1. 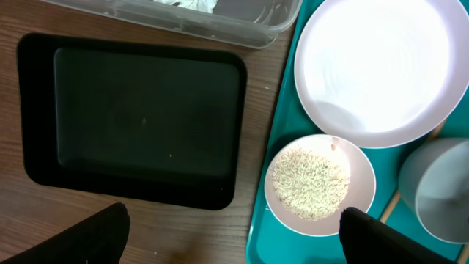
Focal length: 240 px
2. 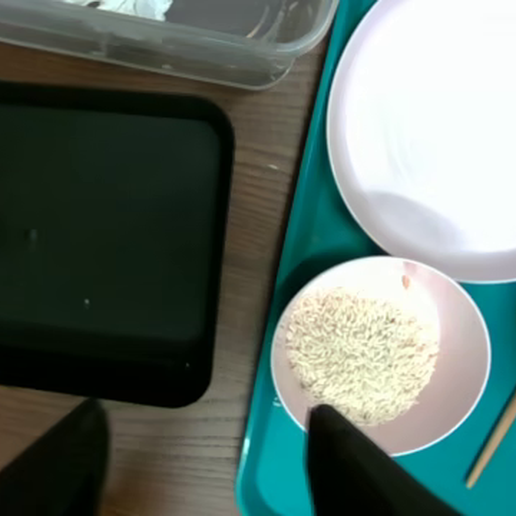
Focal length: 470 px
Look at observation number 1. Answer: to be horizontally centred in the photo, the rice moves left.
